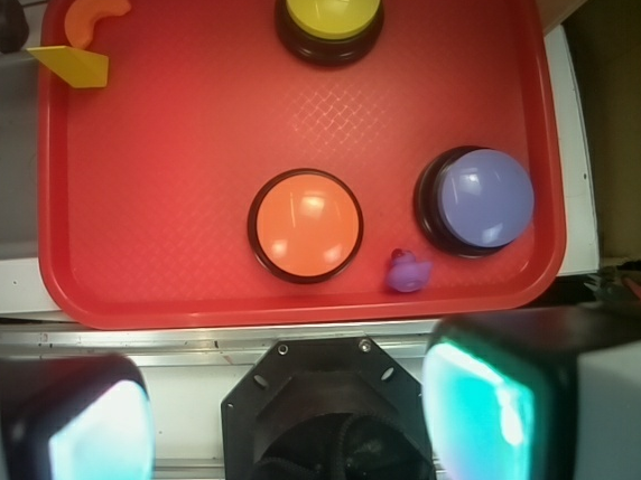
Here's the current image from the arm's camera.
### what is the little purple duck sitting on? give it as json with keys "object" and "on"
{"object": "purple duck", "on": "red tray"}

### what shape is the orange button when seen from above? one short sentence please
the orange button is round.

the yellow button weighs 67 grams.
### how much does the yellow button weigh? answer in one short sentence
the yellow button weighs 67 grams.

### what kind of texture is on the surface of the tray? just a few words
a fine crisscross pattern

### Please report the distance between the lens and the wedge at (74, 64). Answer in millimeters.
252 millimeters.

